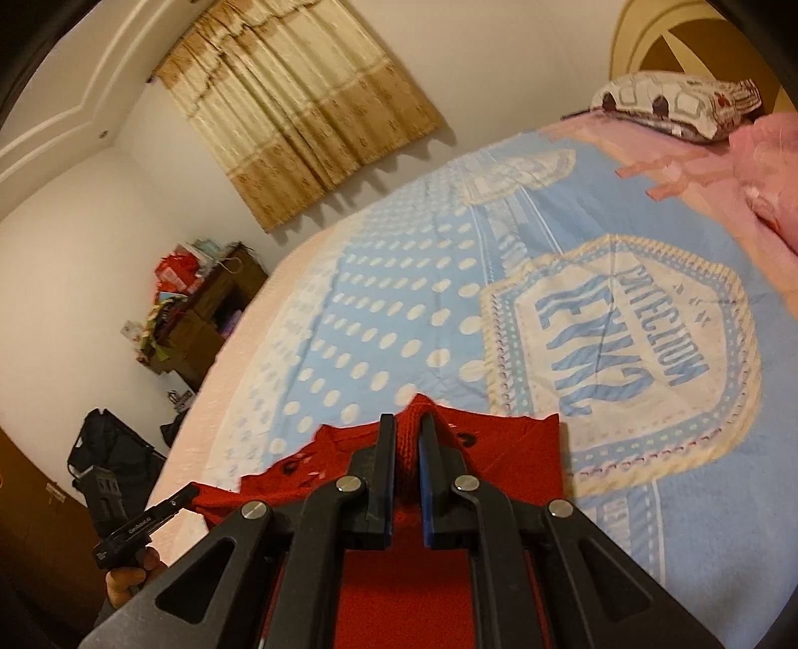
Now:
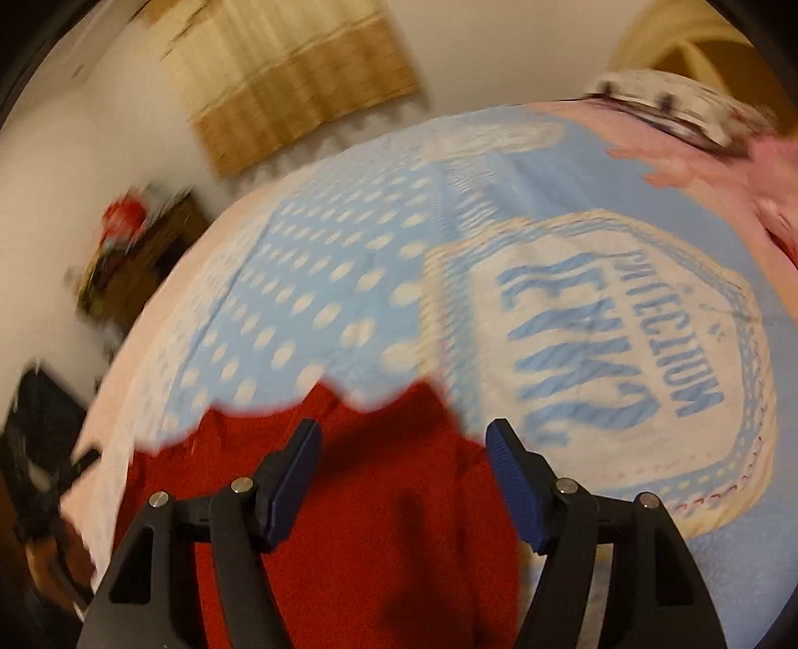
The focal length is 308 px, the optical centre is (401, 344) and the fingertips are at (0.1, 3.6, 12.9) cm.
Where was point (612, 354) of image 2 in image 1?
[619, 349]
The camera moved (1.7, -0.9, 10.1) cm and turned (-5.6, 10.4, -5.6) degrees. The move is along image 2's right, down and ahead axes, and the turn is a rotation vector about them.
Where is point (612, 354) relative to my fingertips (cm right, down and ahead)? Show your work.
Match in image 1: (619, 349)
Lens distortion: too large to triangulate
Depth by eye ≈ 17.9 cm
Right of the camera ≈ 14.8 cm
Down from the camera ≈ 0.7 cm
Offset = (right, down, depth) − fingertips = (14.8, 0.7, 17.9) − (0.1, 3.6, 12.9) = (14.7, -2.9, 5.0) cm
Between the fingers? no
